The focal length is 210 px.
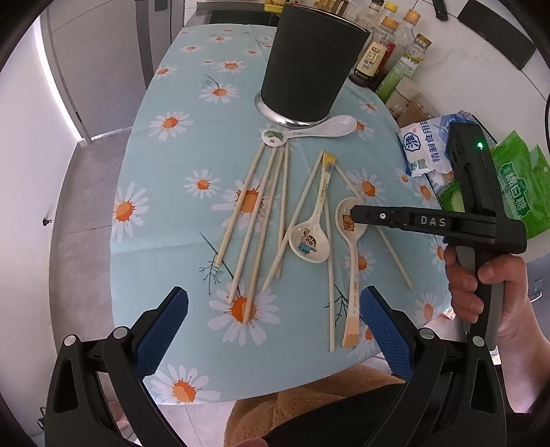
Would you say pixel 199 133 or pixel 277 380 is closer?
pixel 277 380

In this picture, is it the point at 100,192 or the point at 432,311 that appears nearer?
the point at 432,311

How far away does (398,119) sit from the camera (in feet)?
1.110

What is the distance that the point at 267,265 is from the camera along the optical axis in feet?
0.633

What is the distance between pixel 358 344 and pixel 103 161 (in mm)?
1716

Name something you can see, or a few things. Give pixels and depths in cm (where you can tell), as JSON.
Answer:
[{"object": "grey floor", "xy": [83, 213]}, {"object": "orange-picture spoon", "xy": [349, 224], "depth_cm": 22.7}, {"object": "white spoon", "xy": [309, 131], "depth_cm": 26.5}, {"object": "cartoon-boy spoon", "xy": [309, 241], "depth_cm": 20.9}, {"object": "white salt bag", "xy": [426, 148], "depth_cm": 28.0}, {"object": "tall black utensil holder", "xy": [311, 65], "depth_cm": 18.2}]

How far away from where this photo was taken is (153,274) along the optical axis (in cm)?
16.6

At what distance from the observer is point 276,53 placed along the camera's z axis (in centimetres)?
19.1

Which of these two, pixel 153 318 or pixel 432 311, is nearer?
pixel 153 318

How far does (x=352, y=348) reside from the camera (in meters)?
0.178

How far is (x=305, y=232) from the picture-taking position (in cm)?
20.9

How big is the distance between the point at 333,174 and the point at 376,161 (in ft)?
0.297

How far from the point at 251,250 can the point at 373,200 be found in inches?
6.62

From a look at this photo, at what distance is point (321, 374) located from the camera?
16.3 centimetres

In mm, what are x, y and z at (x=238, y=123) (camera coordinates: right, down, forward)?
(-50, -140, 252)

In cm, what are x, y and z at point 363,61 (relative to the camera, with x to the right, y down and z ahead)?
(19.2, -37.1, 32.7)

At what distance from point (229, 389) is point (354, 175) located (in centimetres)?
28.0

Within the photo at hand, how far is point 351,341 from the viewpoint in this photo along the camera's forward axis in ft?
0.580
